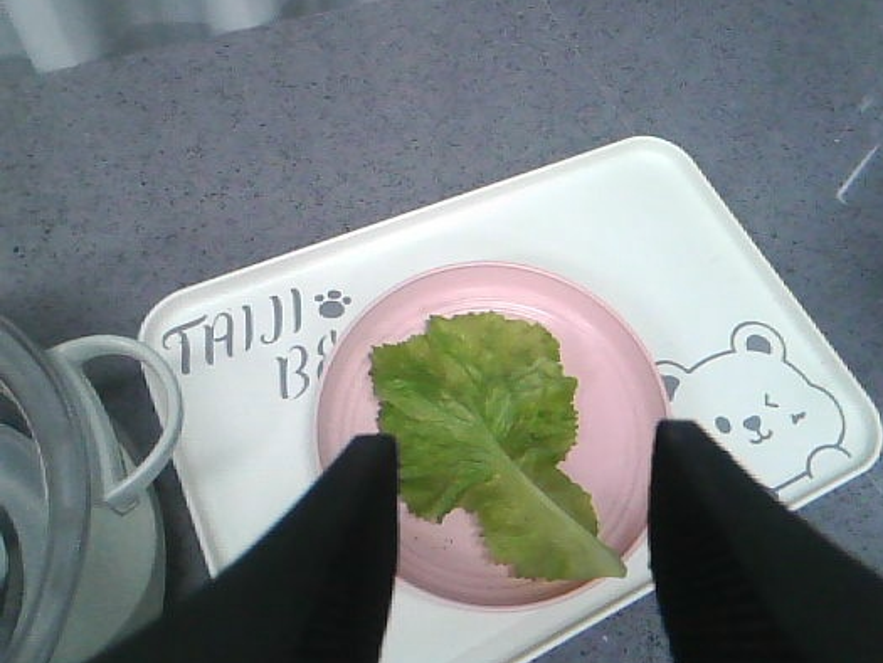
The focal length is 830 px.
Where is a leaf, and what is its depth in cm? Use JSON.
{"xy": [476, 392], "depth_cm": 46.2}
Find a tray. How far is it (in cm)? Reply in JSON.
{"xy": [623, 219], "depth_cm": 56.4}
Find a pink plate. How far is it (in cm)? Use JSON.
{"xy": [618, 396], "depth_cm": 49.6}
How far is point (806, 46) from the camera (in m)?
0.687
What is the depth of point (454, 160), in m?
0.578
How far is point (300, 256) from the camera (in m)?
0.513
